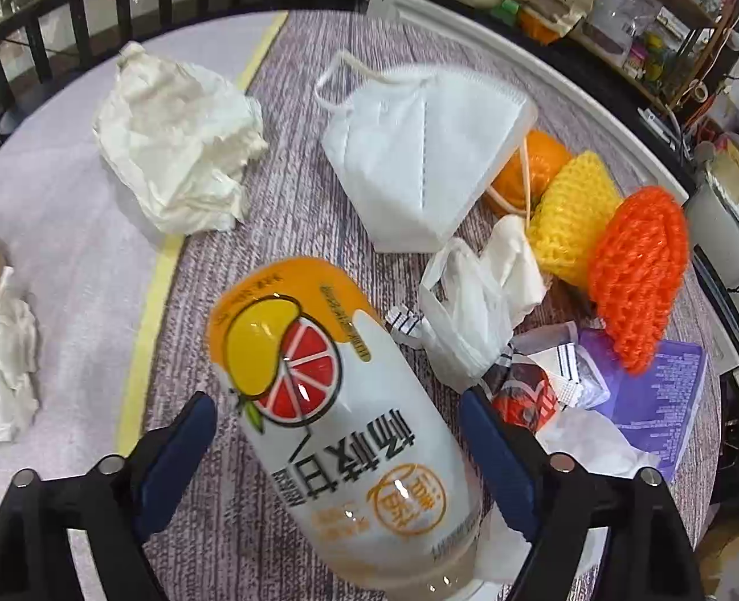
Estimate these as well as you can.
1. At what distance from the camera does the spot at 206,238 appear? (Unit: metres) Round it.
Close to 0.17 metres.
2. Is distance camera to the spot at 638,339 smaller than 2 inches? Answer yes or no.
no
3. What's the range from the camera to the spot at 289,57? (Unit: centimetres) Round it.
28 centimetres, roughly.
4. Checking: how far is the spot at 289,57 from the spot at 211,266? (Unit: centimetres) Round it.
Best guess: 25 centimetres.
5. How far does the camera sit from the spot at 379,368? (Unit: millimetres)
96 millimetres, roughly.
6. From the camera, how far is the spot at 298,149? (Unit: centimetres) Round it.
Maybe 22 centimetres.
